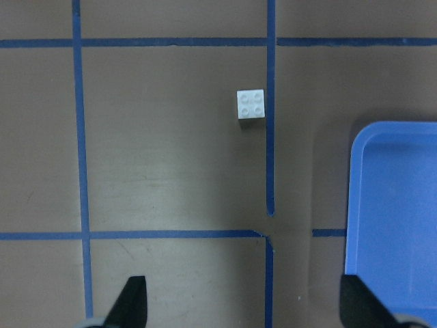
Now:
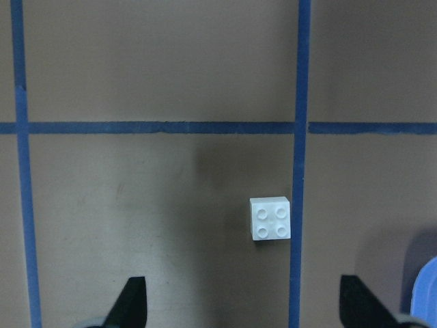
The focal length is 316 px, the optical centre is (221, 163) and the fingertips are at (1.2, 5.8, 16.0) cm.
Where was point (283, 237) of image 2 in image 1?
[259, 115]
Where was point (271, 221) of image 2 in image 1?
[250, 104]
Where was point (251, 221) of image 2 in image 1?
[237, 105]
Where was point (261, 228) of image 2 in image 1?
[244, 108]
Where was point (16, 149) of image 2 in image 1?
[72, 58]
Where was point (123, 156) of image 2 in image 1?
[148, 64]
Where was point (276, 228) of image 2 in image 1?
[254, 108]
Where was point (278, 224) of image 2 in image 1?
[255, 106]
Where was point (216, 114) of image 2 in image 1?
[211, 32]
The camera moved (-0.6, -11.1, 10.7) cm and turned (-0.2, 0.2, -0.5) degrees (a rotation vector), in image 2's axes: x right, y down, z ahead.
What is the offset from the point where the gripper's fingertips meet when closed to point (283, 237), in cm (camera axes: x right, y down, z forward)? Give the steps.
Match in image 1: (259, 115)
Lens distortion: small
Without the rotation = (259, 115) rotated by (0.2, -0.2, 0.5) degrees = (258, 114)
Disparity in y = 114 − 237 = -123 px
Pixels from centre = 114 − 163 = -49 px
Depth = (focal length × move down − pixels from centre × move ahead) / disparity = (316 × (-11.1) − (-49) × 10.7) / (-123) = (-3507.6 − (-524.3)) / (-123) = -2983.3 / (-123) = 24.3 cm
Right of the camera = (x − centre x) × depth / focal length = (283 − 221) × 24.3 / 316 = 4.8 cm
Down from the camera = (y − centre y) × depth / focal length = (237 − 163) × 24.3 / 316 = 5.7 cm
From the fingertips = (right, down, depth) − fingertips = (4.8, 5.7, 24.3) − (1.2, 5.8, 16.0) = (3.6, -0.1, 8.3) cm
Between the fingers? no
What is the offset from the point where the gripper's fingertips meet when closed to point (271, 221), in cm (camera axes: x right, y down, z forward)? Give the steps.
Match in image 1: (250, 104)
Lens distortion: small
Without the rotation = (250, 104) rotated by (0.2, -0.2, 0.5) degrees = (249, 103)
Disparity in y = 103 − 221 = -118 px
Pixels from centre = 103 − 163 = -60 px
Depth = (focal length × move down − pixels from centre × move ahead) / disparity = (316 × (-11.1) − (-60) × 10.7) / (-118) = (-3507.6 − (-642)) / (-118) = -2865.6 / (-118) = 24.3 cm
Right of the camera = (x − centre x) × depth / focal length = (271 − 221) × 24.3 / 316 = 3.8 cm
Down from the camera = (y − centre y) × depth / focal length = (221 − 163) × 24.3 / 316 = 4.5 cm
From the fingertips = (right, down, depth) − fingertips = (3.8, 4.5, 24.3) − (1.2, 5.8, 16.0) = (2.6, -1.3, 8.3) cm
Between the fingers? no
